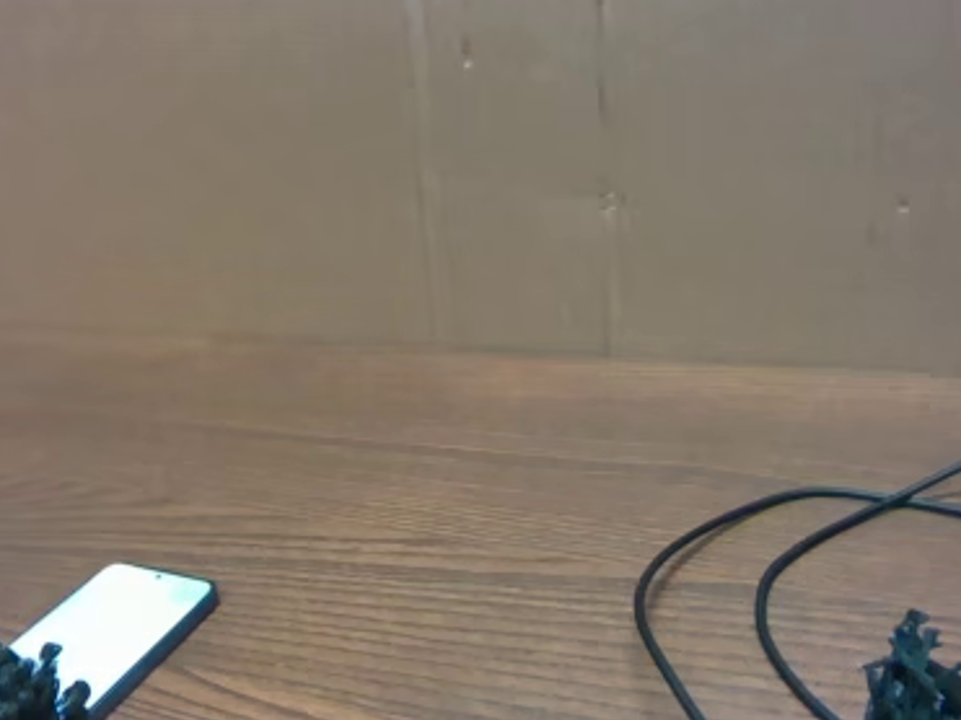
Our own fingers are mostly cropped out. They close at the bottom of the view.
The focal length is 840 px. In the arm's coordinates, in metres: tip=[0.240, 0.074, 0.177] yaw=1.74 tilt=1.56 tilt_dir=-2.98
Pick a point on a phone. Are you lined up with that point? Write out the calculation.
Phone: at (130, 612)
Spot straight below the gripper: below the picture
Error right in the picture ≈ -0.187 m
Error up in the picture ≈ 0.256 m
Picture right, in the arm's axes = (cos(yaw), sin(yaw)) = (cos(1.74), sin(1.74)) = (-0.168, 0.986)
Picture up, in the arm's axes = (-sin(yaw), cos(yaw)) = (-0.986, -0.168)
Move = error right · picture right + error up · picture up = -0.187 · (-0.168, 0.986) + 0.256 · (-0.986, -0.168) = (-0.221, -0.227) m
Target = tip + move = (0.240, 0.074) + (-0.221, -0.227) = (0.019, -0.153) m
Length of the move = √((-0.221)² + (-0.227)²) = 0.317 m
Lined up (within 0.02 m)? 0.317 ≥ 0.02, so no
